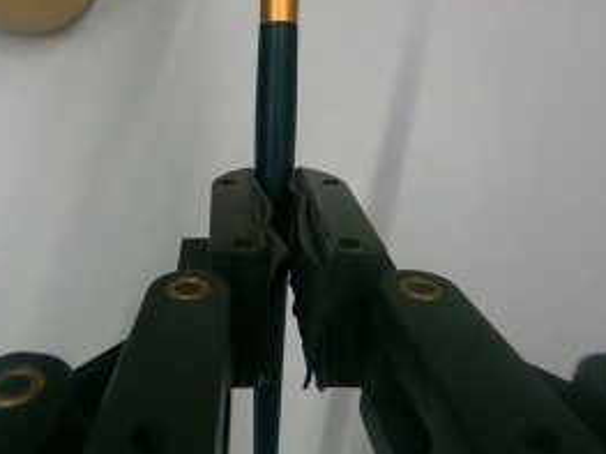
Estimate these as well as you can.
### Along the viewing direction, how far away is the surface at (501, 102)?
19.1 centimetres

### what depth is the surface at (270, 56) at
9.1 centimetres

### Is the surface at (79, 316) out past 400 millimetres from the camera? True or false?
false

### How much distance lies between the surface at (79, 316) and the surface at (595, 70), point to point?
20.5 centimetres

